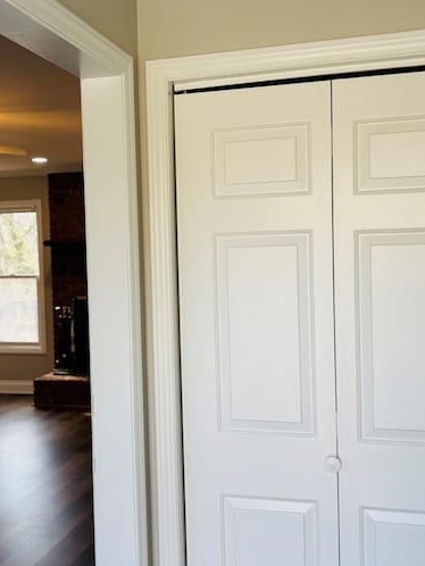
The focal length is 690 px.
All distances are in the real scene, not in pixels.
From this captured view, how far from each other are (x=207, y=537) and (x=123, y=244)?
0.95 m

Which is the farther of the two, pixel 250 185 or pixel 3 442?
pixel 3 442

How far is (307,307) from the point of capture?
6.76 ft

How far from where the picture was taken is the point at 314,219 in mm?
2039

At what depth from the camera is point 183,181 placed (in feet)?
6.92

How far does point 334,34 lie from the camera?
198 centimetres

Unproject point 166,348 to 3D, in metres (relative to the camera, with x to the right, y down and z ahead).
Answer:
(-0.14, 0.20, 2.11)

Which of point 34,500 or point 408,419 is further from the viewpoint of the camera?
point 34,500

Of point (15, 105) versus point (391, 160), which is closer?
point (391, 160)

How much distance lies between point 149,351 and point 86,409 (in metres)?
5.30

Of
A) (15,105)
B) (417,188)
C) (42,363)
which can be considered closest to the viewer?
(417,188)

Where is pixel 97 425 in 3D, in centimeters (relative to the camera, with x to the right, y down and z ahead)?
(-35, 43, 204)

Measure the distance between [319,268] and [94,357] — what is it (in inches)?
28.2

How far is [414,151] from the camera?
197 centimetres

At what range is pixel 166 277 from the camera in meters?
2.10

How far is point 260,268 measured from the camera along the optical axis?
2.08 metres

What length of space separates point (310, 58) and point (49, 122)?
3335mm

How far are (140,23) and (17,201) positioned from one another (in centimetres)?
599

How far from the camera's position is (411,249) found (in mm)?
1985

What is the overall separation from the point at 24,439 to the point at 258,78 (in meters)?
4.88

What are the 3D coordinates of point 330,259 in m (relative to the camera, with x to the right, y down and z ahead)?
(0.34, -0.07, 2.03)

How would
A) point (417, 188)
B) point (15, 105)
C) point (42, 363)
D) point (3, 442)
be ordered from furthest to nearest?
point (42, 363) > point (3, 442) > point (15, 105) > point (417, 188)

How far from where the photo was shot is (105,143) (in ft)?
6.46
